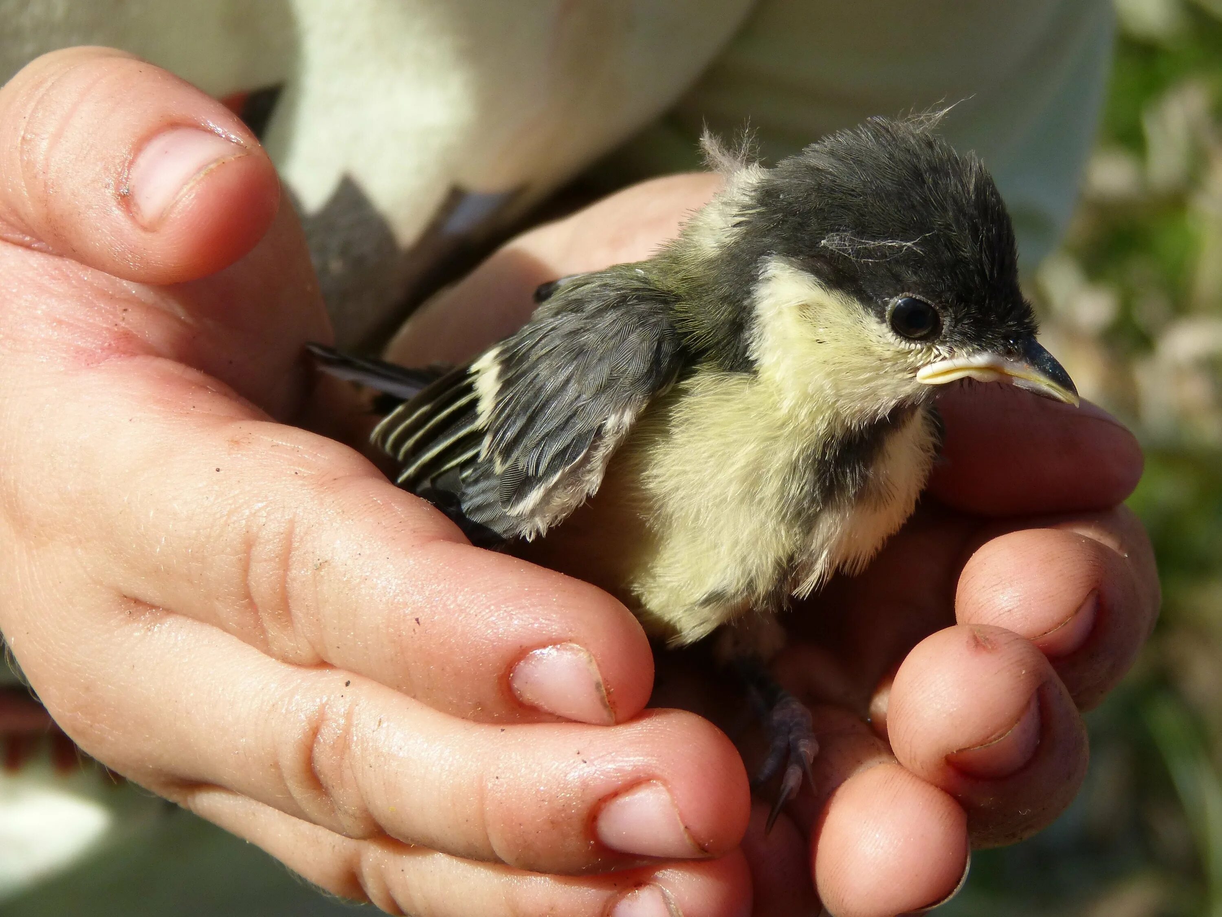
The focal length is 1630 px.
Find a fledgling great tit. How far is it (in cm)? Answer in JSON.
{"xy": [737, 386], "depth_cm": 16.9}
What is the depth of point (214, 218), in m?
0.16
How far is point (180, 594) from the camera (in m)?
0.16
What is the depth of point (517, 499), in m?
0.17
